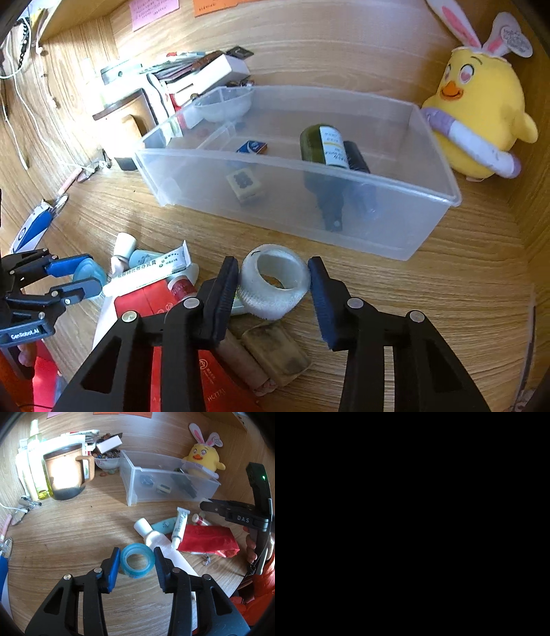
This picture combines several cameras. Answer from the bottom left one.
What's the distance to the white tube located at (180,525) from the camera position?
14.6 centimeters
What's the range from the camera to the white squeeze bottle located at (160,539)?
14.3 centimeters
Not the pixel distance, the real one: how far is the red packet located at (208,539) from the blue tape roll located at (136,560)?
11.5 centimeters
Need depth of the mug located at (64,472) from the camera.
14.6 centimeters
